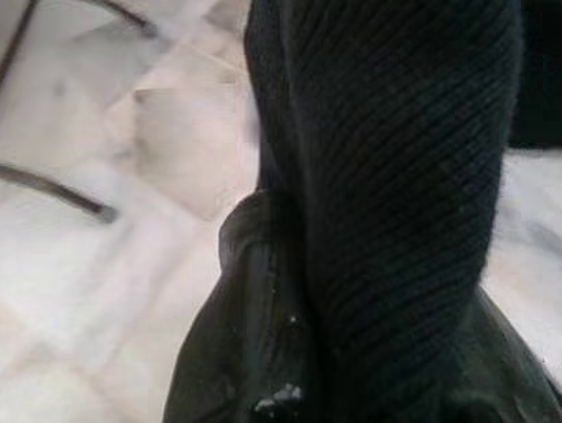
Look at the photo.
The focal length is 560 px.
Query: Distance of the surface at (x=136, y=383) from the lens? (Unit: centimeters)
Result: 77.1 cm
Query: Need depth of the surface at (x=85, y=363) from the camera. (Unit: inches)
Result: 30.8 in
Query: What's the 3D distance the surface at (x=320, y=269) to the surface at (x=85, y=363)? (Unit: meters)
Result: 0.796 m
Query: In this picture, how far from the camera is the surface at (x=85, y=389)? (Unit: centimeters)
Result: 76.6 cm
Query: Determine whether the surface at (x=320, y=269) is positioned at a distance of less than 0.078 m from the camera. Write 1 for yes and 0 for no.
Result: 1
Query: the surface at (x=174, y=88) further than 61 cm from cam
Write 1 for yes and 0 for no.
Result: 1
